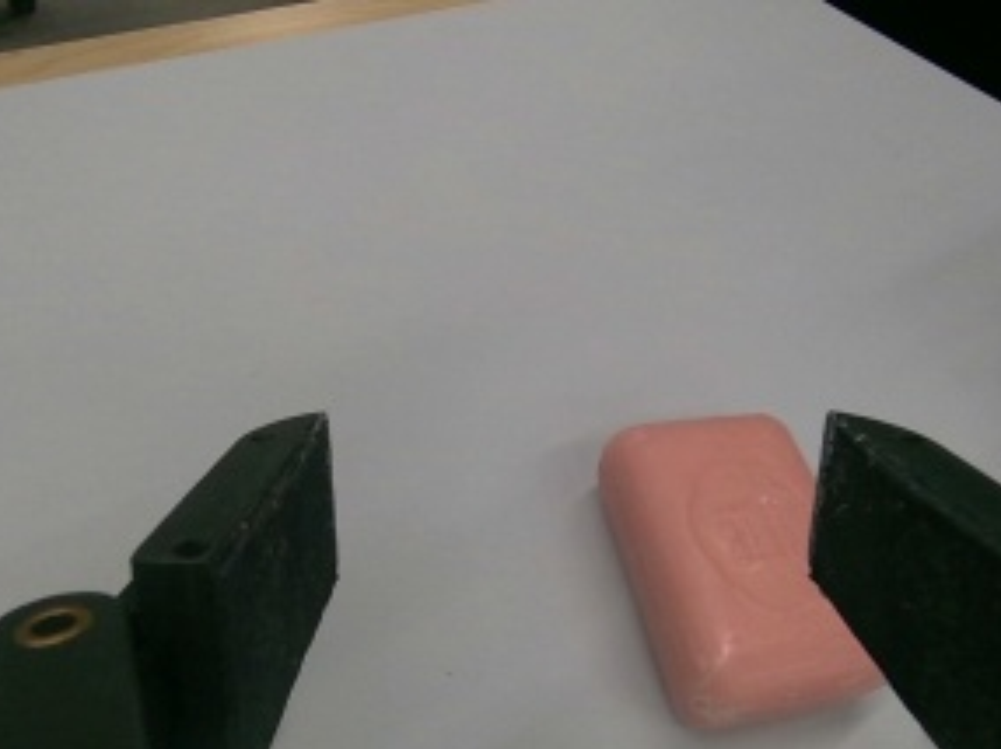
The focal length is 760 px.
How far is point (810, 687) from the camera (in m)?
0.168
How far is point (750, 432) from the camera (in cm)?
20.6
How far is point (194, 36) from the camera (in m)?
0.387
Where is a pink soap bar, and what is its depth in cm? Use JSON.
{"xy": [708, 481], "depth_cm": 19.4}
